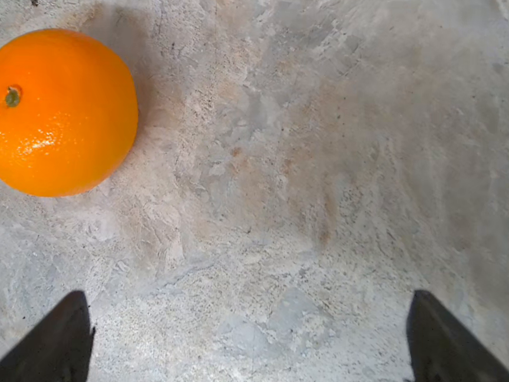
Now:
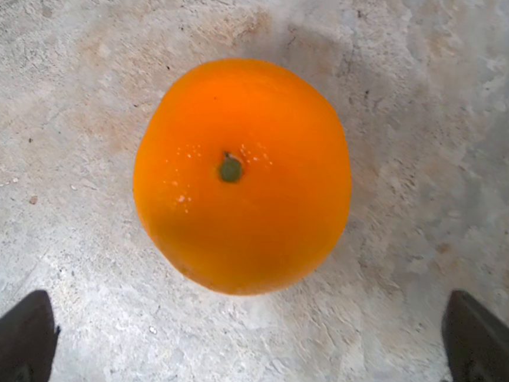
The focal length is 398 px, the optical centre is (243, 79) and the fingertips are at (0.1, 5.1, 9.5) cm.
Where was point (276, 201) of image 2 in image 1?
[45, 113]
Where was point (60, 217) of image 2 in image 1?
out of view
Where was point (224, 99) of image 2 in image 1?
[16, 55]
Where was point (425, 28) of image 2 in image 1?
out of view
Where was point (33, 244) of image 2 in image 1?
out of view
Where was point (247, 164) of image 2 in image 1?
[23, 90]
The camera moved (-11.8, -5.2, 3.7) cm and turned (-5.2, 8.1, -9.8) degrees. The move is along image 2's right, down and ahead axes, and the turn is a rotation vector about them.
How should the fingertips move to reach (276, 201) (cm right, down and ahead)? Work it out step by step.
In image 1: (45, 113)
Lens distortion: small
With the camera's turn undone = (45, 113) rotated by (5.2, -8.1, 9.8) degrees = (-31, 36)
Parallax in x = -31 - 276 = -307 px
Pixels from centre = -31 - 243 = -274 px
Depth = (focal length * move right - pixels from centre * move ahead) / parallax = (398 * (-11.8) - (-274) * 3.7) / (-307) = (-4696.4 - (-1013.8)) / (-307) = -3682.6 / (-307) = 12.0 cm
Right of the camera ≈ 1.0 cm
Down from the camera ≈ 3.4 cm
Offset = (right, down, depth) - fingertips = (1.0, 3.4, 12.0) - (0.1, 5.1, 9.5) = (0.9, -1.7, 2.5) cm
Between the fingers? no
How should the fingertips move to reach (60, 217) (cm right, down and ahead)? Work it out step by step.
In image 1: out of view, so can't triangulate
Depth by eye ≈ 17.9 cm
Right of the camera ≈ -8.2 cm
Down from the camera ≈ 5.8 cm
Offset = (right, down, depth) - fingertips = (-8.2, 5.8, 17.9) - (0.1, 5.1, 9.5) = (-8.3, 0.7, 8.4) cm
Between the fingers? no
